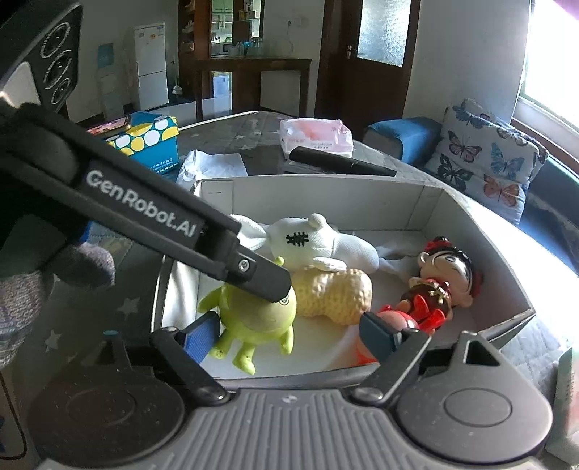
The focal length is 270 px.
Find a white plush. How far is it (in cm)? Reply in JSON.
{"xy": [318, 242], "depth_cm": 22.3}
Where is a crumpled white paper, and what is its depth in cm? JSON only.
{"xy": [214, 163], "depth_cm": 42.3}
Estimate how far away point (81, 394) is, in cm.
4.3
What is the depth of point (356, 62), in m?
1.910
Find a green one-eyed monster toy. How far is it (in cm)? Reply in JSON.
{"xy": [253, 318], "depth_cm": 14.1}
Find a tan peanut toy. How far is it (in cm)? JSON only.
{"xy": [333, 293], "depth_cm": 19.8}
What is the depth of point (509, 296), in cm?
17.9
